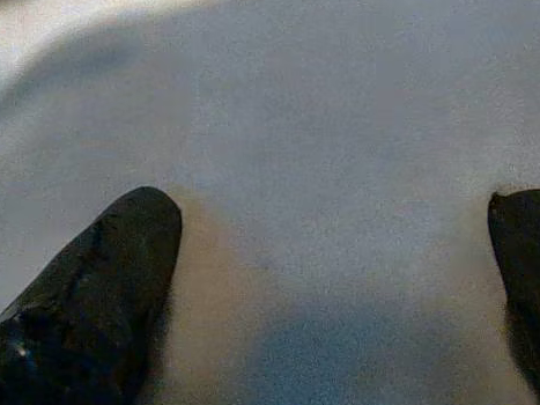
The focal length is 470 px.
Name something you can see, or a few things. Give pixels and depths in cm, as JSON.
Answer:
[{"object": "grey fabric", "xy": [338, 89], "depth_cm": 11.6}]

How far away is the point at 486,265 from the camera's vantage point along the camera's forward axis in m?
0.089

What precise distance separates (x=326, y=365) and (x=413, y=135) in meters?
0.053

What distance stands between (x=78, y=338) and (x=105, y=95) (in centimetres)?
9.4

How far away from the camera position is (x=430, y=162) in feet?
0.332

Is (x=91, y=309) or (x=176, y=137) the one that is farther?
(x=176, y=137)

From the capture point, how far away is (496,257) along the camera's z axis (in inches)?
3.52

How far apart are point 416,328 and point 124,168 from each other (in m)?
0.083

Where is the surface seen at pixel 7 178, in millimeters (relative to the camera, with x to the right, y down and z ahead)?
(-73, -7, 135)

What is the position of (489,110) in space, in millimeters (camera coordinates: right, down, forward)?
(50, -21, 102)

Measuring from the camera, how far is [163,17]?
151mm

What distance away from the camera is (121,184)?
0.404ft

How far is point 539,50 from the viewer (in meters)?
0.105

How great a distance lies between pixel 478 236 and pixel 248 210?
49 mm

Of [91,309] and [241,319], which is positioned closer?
[91,309]

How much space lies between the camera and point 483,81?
4.15 inches

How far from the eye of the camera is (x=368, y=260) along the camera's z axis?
9.4 cm

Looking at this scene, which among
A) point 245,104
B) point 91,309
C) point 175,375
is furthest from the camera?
point 245,104
